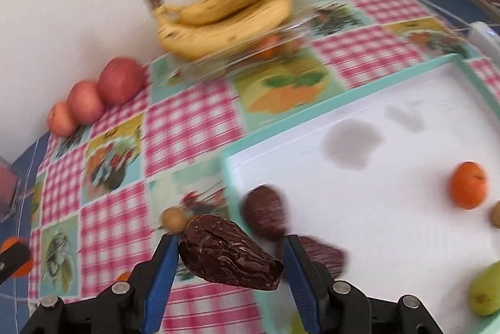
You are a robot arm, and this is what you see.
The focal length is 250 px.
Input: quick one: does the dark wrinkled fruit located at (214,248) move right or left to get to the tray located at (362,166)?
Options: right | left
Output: right
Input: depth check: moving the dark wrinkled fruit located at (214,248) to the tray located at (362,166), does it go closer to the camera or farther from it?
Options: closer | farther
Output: farther
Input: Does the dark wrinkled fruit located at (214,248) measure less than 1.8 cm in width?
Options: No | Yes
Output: No
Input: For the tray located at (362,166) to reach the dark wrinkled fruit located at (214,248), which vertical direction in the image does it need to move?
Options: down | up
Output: down
